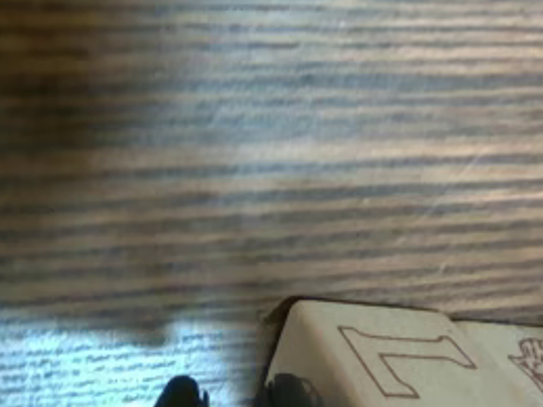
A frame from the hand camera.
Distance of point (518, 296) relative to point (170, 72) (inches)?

about 2.9 inches

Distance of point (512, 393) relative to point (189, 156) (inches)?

about 2.3 inches

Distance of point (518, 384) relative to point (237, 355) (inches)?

about 1.7 inches

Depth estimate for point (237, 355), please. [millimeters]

about 112 millimeters

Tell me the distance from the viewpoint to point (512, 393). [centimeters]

about 10.2 centimeters

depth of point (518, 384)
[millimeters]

about 105 millimeters

